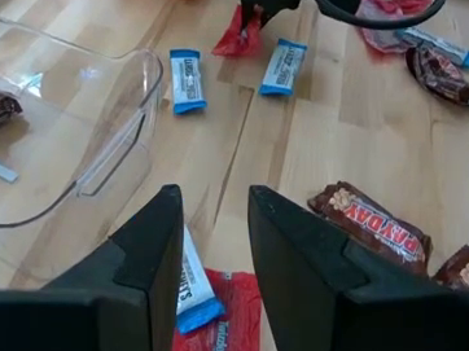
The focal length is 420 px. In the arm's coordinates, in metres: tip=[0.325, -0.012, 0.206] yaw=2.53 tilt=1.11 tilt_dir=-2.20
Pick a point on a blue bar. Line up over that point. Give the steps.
Blue bar: at (194, 294)
Where the gripper would land: below the image
Offset right in the image ≈ 0.007 m
Offset up in the image ≈ 0.054 m
Image right, in the arm's axes = (cos(yaw), sin(yaw)) = (cos(2.53), sin(2.53)) = (-0.819, 0.574)
Image up, in the arm's axes = (-sin(yaw), cos(yaw)) = (-0.574, -0.819)
Move = offset right × image right + offset up × image up = 0.007 × (-0.819, 0.574) + 0.054 × (-0.574, -0.819) = (-0.037, -0.040) m
Goal = tip + move = (0.325, -0.012) + (-0.037, -0.040) = (0.288, -0.052) m
Length of the move = √((-0.037)² + (-0.040)²) = 0.054 m
Lined up before the move (within 0.02 m)? 0.054 ≥ 0.02, so no
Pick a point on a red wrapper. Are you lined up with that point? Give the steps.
Red wrapper: at (228, 327)
Where the gripper would land: below the image
Offset right in the image ≈ 0.031 m
Offset up in the image ≈ 0.038 m
Image right, in the arm's axes = (cos(yaw), sin(yaw)) = (cos(2.53), sin(2.53)) = (-0.819, 0.574)
Image up, in the arm's axes = (-sin(yaw), cos(yaw)) = (-0.574, -0.819)
Move = offset right × image right + offset up × image up = 0.031 × (-0.819, 0.574) + 0.038 × (-0.574, -0.819) = (-0.047, -0.013) m
Goal = tip + move = (0.325, -0.012) + (-0.047, -0.013) = (0.278, -0.025) m
Length of the move = √((-0.047)² + (-0.013)²) = 0.049 m
Lined up (within 0.02 m)? 0.049 ≥ 0.02, so no
